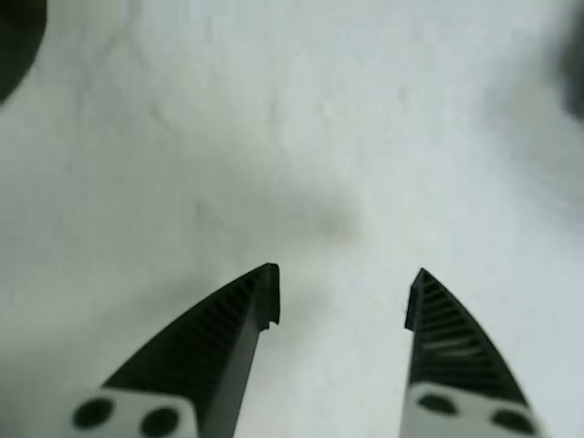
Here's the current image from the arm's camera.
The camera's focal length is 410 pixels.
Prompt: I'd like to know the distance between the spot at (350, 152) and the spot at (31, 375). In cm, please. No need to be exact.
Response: 14 cm

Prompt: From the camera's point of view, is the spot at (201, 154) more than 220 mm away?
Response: nope

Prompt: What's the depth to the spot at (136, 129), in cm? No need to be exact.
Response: 15 cm

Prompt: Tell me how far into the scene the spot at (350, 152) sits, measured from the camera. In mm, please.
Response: 155 mm

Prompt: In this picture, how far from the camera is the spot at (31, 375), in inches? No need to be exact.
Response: 6 in

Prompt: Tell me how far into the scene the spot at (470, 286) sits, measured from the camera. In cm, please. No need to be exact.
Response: 16 cm

